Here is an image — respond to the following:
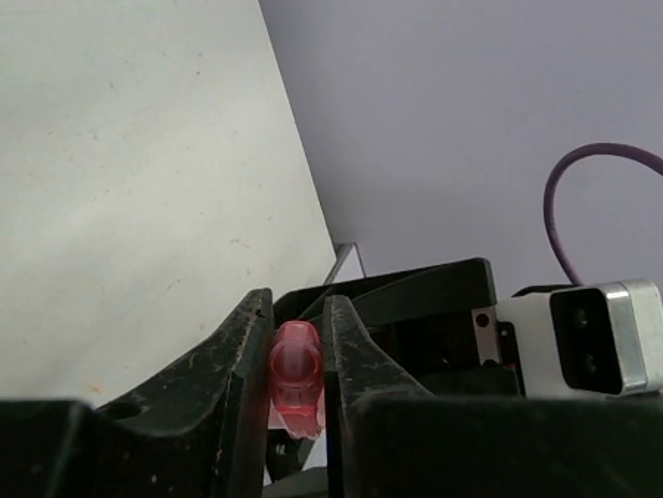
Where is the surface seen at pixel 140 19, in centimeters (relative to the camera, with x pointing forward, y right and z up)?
(46.5, -15.6, 18.7)

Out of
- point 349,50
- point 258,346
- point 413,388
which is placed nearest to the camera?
point 413,388

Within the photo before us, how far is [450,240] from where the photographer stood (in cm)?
82.1

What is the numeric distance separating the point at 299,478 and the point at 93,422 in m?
0.224

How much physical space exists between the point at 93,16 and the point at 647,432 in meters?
0.460

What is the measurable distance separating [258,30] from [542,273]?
49.2 cm

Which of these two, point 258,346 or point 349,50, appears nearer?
point 258,346

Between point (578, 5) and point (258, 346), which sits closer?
point (258, 346)

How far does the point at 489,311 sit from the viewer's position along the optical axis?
258 mm

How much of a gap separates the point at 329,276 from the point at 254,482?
68.1cm

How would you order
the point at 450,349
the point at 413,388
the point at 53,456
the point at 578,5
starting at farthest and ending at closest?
the point at 578,5 → the point at 450,349 → the point at 413,388 → the point at 53,456

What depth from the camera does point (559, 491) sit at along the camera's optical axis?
0.031m

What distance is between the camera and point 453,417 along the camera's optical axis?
34 millimetres

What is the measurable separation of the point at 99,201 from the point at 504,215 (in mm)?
550

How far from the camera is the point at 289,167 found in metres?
0.707

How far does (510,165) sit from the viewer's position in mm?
748

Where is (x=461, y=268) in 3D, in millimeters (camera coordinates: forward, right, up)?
(245, 55, -8)

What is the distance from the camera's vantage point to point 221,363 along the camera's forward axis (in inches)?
3.79

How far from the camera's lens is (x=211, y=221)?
52.8 cm

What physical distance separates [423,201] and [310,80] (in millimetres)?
225

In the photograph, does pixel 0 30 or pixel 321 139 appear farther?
pixel 321 139

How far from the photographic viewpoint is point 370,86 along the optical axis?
75.2 centimetres

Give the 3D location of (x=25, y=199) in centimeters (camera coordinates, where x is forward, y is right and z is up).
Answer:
(34.0, -18.3, 3.0)
